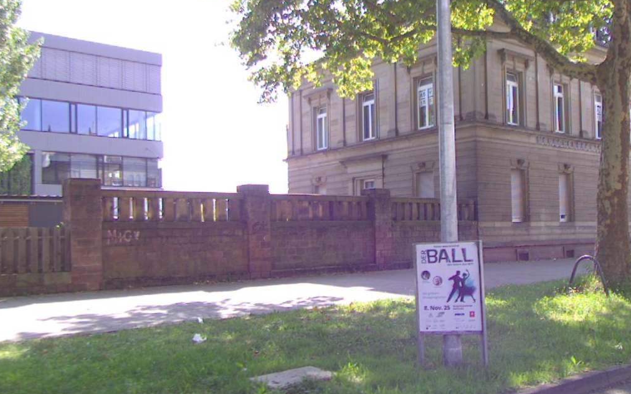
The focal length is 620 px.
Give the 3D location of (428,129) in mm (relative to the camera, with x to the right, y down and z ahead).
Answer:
(4589, -2622, 25055)

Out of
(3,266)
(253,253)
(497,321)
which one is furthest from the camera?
(253,253)

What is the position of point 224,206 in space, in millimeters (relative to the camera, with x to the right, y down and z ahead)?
(-2473, 262, 16964)

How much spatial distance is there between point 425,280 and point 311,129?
26300 millimetres

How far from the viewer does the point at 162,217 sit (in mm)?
16122

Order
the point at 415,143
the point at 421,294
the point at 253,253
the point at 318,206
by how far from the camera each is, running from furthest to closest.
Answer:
1. the point at 415,143
2. the point at 318,206
3. the point at 253,253
4. the point at 421,294

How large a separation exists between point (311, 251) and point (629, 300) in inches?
377

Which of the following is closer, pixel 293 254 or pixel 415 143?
pixel 293 254

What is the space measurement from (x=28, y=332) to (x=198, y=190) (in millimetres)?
8084

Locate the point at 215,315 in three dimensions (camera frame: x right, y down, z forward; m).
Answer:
(-1.58, 1.80, 9.74)

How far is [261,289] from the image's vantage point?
13.8 metres

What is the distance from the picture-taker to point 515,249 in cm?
2427

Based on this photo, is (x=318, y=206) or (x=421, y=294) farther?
(x=318, y=206)

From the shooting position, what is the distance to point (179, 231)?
16.0m

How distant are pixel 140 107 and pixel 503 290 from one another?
43624mm

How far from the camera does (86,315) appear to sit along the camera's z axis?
10196mm

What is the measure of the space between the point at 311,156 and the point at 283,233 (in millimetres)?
14363

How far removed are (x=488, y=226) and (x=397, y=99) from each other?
23.1 feet

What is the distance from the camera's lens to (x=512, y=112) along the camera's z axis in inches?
995

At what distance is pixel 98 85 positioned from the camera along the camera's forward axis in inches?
1941

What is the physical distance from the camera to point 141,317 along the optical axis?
9.89 m

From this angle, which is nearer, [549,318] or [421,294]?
[421,294]

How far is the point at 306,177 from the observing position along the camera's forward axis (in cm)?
3224
